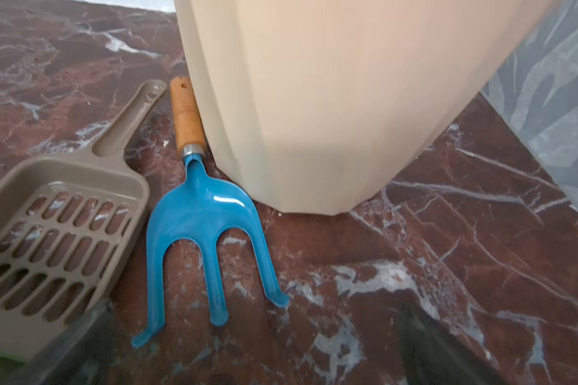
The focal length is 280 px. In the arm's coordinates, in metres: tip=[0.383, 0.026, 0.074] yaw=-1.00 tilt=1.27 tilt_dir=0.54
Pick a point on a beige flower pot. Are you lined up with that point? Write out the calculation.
Beige flower pot: pixel (360, 52)
Spot straight below the gripper: (242, 360)
Error right in the image ~ 0.030 m
Error up in the image ~ 0.057 m
Image right, in the arm's axes = (cos(yaw), sin(yaw)) = (cos(-1.00), sin(-1.00)) = (0.540, -0.841)
Image up, in the arm's axes = (-sin(yaw), cos(yaw)) = (0.841, 0.540)
Move = error right * image right + error up * image up = 0.030 * (0.540, -0.841) + 0.057 * (0.841, 0.540) = (0.064, 0.006) m
New position = tip + move = (0.383, 0.026) + (0.064, 0.006) = (0.447, 0.032) m
Length of the move = sqrt(0.064**2 + 0.006**2) = 0.064 m
Lined up (within 0.02 m)? 0.064 >= 0.02, so no
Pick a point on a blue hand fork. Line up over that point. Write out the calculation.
Blue hand fork: pixel (204, 216)
Spot straight below the gripper: (242, 360)
Error right in the image ~ -0.028 m
Error up in the image ~ 0.071 m
Image right, in the arm's axes = (cos(yaw), sin(yaw)) = (cos(-1.00), sin(-1.00)) = (0.540, -0.841)
Image up, in the arm's axes = (-sin(yaw), cos(yaw)) = (0.841, 0.540)
Move = error right * image right + error up * image up = -0.028 * (0.540, -0.841) + 0.071 * (0.841, 0.540) = (0.045, 0.062) m
New position = tip + move = (0.383, 0.026) + (0.045, 0.062) = (0.428, 0.088) m
Length of the move = sqrt(0.045**2 + 0.062**2) = 0.077 m
Already lined up (within 0.02 m)? 0.077 >= 0.02, so no
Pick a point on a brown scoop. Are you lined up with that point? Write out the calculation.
Brown scoop: pixel (36, 247)
Spot straight below the gripper: (242, 360)
Error right in the image ~ -0.123 m
Error up in the image ~ 0.048 m
Image right, in the arm's axes = (cos(yaw), sin(yaw)) = (cos(-1.00), sin(-1.00)) = (0.540, -0.841)
Image up, in the arm's axes = (-sin(yaw), cos(yaw)) = (0.841, 0.540)
Move = error right * image right + error up * image up = -0.123 * (0.540, -0.841) + 0.048 * (0.841, 0.540) = (-0.026, 0.129) m
New position = tip + move = (0.383, 0.026) + (-0.026, 0.129) = (0.357, 0.155) m
Length of the move = sqrt((-0.026)**2 + 0.129**2) = 0.132 m
Lined up (within 0.02 m)? 0.132 >= 0.02, so no
